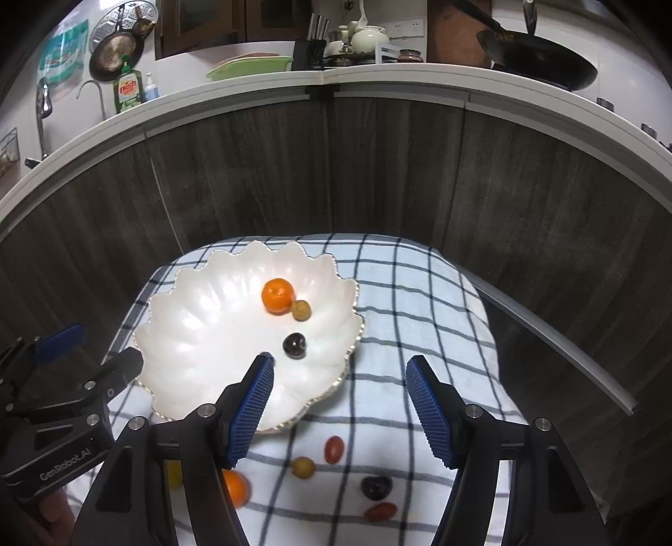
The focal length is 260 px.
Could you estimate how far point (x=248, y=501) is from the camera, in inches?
6.9

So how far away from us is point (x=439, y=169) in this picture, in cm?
42.2

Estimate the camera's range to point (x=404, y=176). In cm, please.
49.4

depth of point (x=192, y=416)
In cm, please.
6.9

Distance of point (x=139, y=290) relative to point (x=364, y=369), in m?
0.556

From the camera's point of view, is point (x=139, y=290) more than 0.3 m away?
Yes

